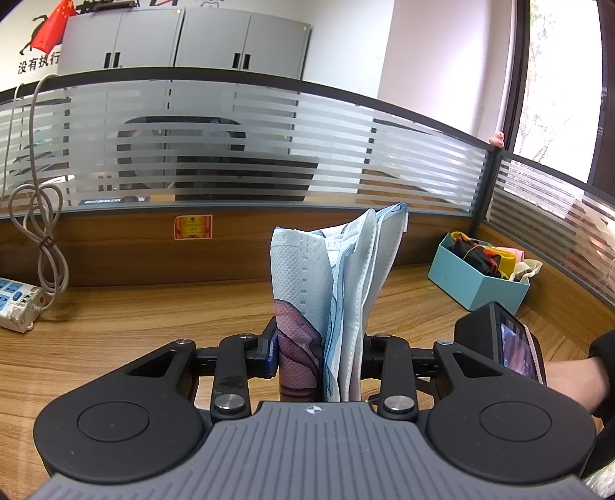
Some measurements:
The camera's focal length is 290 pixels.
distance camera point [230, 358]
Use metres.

About 0.083 m.

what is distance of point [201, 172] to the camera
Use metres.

About 0.400 m.

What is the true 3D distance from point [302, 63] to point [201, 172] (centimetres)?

About 191.8 cm.

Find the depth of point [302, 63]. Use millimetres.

About 1816 mm.

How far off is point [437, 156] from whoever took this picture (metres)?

About 0.582 m.

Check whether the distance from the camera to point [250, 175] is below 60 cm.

Yep.

